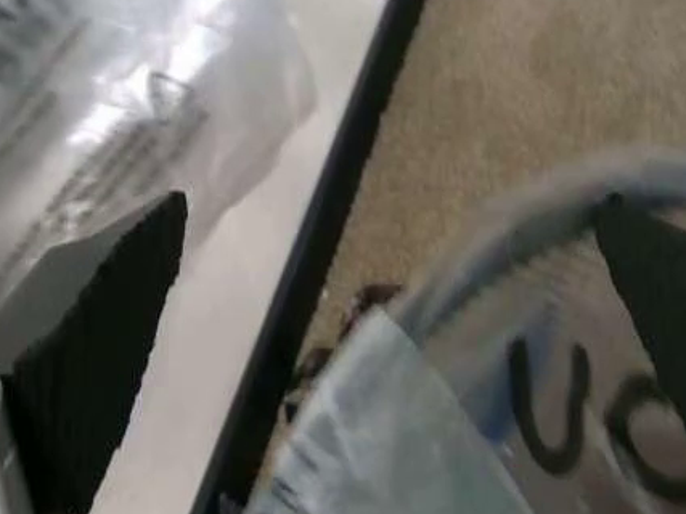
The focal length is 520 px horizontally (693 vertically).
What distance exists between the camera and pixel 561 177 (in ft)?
1.38

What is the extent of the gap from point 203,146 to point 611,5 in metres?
0.40

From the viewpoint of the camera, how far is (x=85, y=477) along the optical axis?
0.09 m

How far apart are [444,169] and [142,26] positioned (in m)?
0.32

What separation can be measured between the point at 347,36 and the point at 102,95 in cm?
29.5

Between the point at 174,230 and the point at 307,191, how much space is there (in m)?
0.34

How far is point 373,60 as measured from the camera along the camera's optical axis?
0.51m

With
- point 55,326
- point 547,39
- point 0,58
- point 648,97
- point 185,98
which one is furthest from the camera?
point 547,39

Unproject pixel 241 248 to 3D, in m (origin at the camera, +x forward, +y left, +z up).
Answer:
(0.404, 0.078, 0.005)

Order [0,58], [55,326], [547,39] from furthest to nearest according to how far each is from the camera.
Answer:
[547,39] > [0,58] > [55,326]

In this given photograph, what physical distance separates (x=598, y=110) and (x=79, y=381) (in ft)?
1.44

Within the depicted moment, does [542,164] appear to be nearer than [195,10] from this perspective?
No

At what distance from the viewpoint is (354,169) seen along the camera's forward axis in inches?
19.55

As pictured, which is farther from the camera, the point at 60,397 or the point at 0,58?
the point at 0,58

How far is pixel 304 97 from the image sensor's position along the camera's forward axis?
0.26 m

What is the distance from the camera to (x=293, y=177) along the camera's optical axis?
0.44 metres

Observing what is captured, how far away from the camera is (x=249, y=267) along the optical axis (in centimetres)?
41.3

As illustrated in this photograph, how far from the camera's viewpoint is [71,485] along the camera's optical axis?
0.273 feet

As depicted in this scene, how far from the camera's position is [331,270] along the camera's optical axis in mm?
483

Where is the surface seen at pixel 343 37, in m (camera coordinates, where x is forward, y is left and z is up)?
(0.469, 0.000, 0.150)

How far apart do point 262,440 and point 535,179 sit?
0.28 meters

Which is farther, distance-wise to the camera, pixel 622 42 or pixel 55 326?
pixel 622 42

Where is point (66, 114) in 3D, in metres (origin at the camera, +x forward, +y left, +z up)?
(0.219, 0.118, 0.045)
